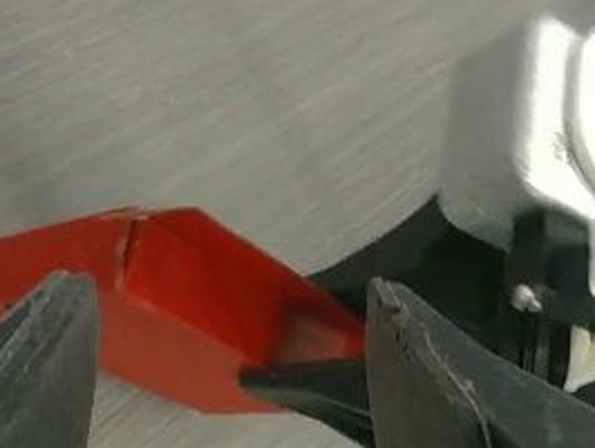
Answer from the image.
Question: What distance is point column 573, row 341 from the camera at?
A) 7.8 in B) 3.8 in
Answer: A

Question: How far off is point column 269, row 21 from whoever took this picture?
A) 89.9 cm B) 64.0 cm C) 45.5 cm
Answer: C

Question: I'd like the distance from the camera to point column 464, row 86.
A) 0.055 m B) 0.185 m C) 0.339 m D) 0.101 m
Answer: B

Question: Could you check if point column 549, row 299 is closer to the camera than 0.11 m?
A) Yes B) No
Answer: B

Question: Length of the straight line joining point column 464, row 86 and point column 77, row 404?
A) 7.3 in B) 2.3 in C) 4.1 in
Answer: C

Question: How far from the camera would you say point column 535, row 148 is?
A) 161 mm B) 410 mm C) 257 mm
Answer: A

